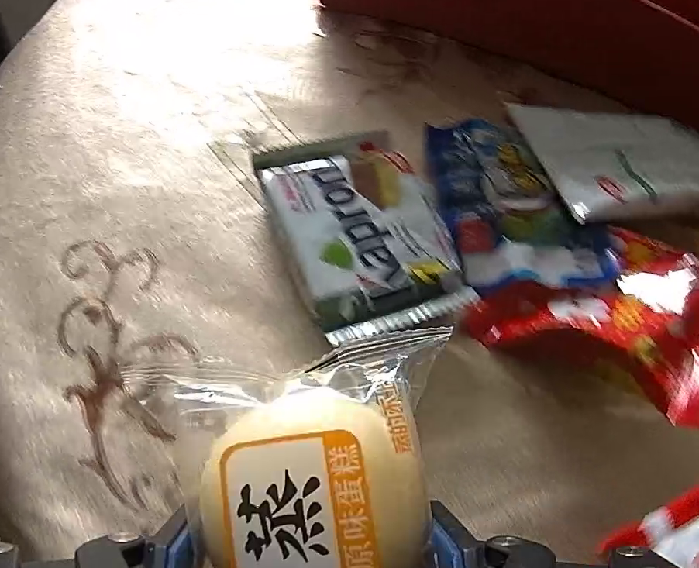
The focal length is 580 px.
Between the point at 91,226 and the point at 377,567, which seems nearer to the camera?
the point at 377,567

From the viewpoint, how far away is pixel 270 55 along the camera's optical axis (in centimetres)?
26.1

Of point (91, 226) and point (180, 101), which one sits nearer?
point (91, 226)

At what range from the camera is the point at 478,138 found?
9.35 inches

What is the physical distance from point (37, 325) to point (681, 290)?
23.0 cm

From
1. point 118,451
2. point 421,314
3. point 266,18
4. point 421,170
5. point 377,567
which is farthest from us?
point 266,18

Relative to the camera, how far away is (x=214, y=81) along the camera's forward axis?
248 millimetres

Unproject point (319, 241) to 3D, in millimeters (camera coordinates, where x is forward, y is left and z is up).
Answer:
(195, 10, 14)

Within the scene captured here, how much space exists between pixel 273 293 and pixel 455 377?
6.8cm

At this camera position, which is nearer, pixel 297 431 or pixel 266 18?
pixel 297 431

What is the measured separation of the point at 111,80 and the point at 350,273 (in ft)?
0.50

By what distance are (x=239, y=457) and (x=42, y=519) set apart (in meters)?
0.09

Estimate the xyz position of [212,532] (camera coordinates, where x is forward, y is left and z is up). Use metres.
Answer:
(0.105, 0.027, -0.049)

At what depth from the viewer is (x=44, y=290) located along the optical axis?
0.618 ft

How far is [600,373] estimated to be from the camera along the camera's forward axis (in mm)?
193

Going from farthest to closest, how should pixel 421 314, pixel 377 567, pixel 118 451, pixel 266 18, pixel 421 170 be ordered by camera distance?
pixel 266 18 → pixel 421 170 → pixel 421 314 → pixel 118 451 → pixel 377 567

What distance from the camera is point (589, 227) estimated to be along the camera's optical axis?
0.21 meters

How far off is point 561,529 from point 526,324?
0.07 metres

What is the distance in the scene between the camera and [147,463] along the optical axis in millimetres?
165

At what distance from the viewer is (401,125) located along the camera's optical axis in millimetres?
248

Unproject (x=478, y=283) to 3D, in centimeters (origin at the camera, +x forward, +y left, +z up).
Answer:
(20.5, -4.6, 0.1)

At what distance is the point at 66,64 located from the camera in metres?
0.25

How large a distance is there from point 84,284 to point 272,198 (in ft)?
0.24
